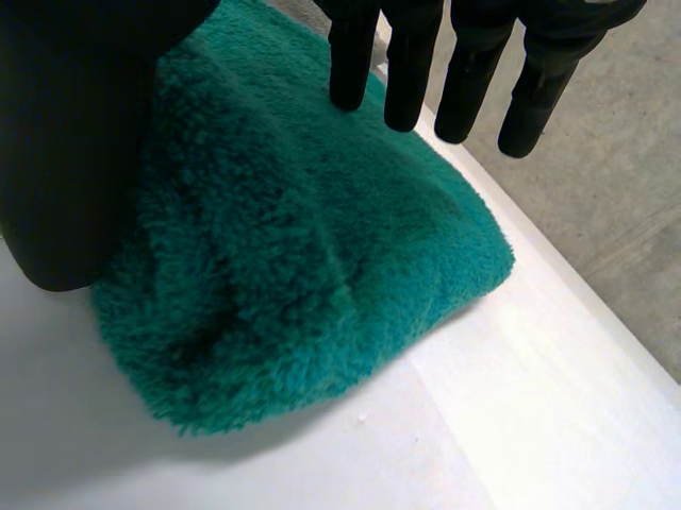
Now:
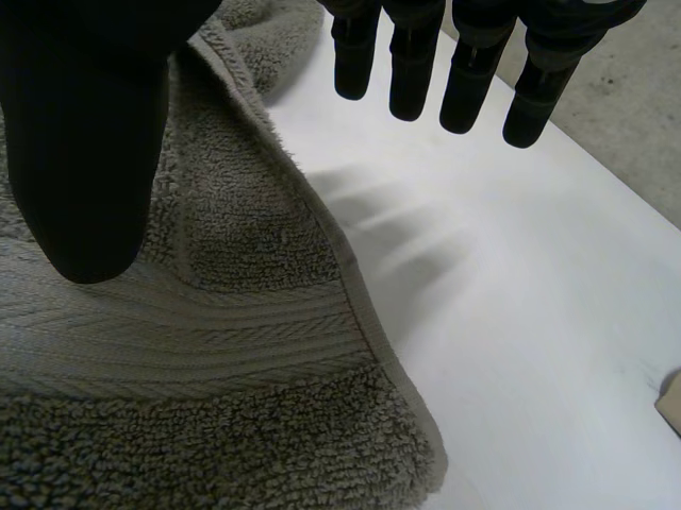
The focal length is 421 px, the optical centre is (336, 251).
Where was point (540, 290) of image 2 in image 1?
out of view
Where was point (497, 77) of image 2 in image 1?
[628, 329]
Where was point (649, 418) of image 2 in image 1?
out of view
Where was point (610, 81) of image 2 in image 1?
out of view
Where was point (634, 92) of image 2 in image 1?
out of view
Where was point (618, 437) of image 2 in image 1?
out of view
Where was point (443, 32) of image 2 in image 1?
[569, 264]
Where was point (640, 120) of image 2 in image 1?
out of view
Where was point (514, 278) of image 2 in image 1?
out of view
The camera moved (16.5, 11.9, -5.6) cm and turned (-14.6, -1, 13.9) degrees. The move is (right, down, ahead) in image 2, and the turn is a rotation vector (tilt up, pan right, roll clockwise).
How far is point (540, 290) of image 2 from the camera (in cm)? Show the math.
Same point in image 1: out of view, so can't triangulate
Depth ≈ 24.7 cm
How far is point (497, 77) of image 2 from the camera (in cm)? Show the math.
Same point in image 1: (628, 329)
Lens distortion: small
With the camera's turn undone = (628, 329) rotated by (14.6, 1, -13.9) degrees = (638, 148)
Disparity in x = 638 − 497 = 141 px
Pixels from centre = 638 − 336 = 302 px
Depth = (focal length × move right − pixels from centre × move ahead) / disparity = (421 × 16.5 − 302 × (-5.6)) / 141 = (6946.5 − (-1691.2)) / 141 = 8637.7 / 141 = 61.3 cm
